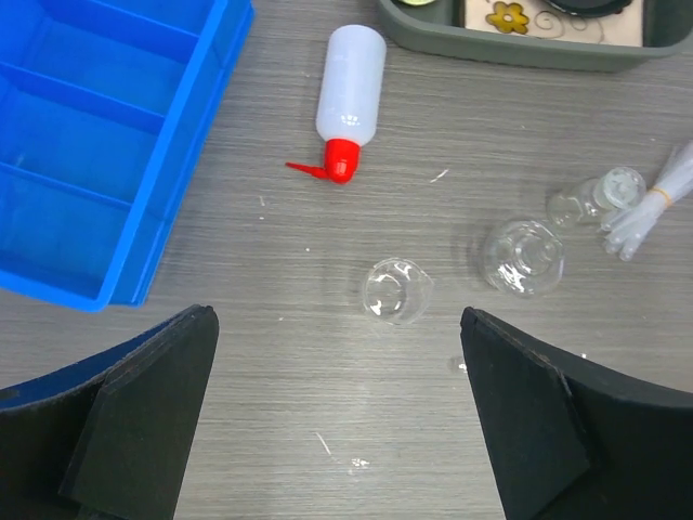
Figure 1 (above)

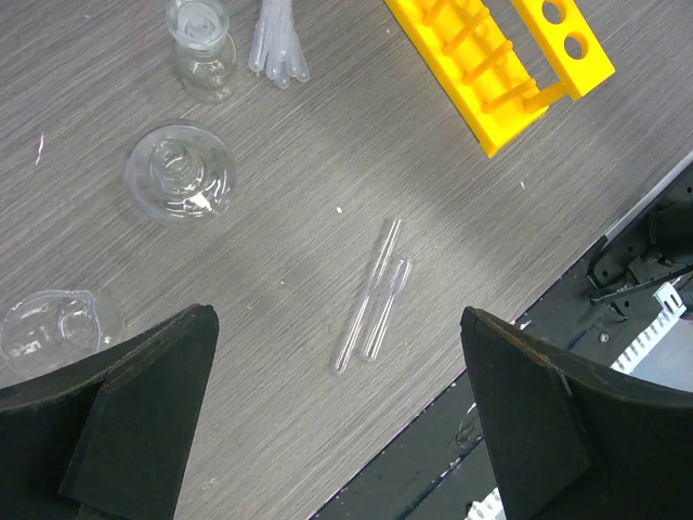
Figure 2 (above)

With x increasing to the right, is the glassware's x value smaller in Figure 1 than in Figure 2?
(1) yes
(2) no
2
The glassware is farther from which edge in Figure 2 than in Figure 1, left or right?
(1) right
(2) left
1
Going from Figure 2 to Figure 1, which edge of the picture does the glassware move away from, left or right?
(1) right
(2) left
2
